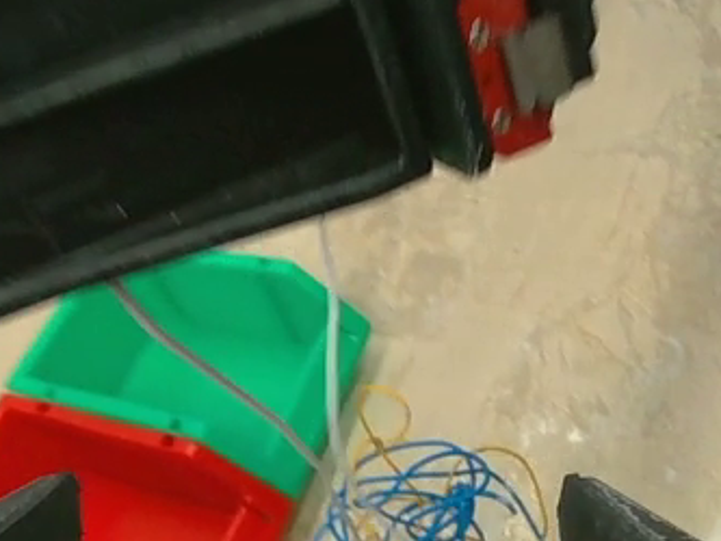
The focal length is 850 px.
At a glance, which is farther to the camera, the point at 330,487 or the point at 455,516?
the point at 330,487

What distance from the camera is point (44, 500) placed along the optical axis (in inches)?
4.95

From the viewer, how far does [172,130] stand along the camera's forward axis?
10.9cm

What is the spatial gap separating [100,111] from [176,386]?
466 mm

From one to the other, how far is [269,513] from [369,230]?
9.12 inches

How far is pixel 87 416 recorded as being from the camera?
45.8cm

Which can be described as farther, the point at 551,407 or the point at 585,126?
the point at 585,126

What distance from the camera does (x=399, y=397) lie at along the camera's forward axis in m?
0.508

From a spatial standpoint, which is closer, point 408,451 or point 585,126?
point 408,451

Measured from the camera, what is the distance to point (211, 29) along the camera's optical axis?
4.11 inches

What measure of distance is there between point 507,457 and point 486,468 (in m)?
0.014

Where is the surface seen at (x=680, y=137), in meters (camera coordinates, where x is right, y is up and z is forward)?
(0.217, 0.089, 0.582)

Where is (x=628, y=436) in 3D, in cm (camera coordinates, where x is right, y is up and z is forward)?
(14.7, -9.1, 45.5)

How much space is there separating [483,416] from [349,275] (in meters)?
0.147

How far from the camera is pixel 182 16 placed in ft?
0.344

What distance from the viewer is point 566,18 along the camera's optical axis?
0.312 feet

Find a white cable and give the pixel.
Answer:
(332,340)

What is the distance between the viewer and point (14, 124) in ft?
0.348
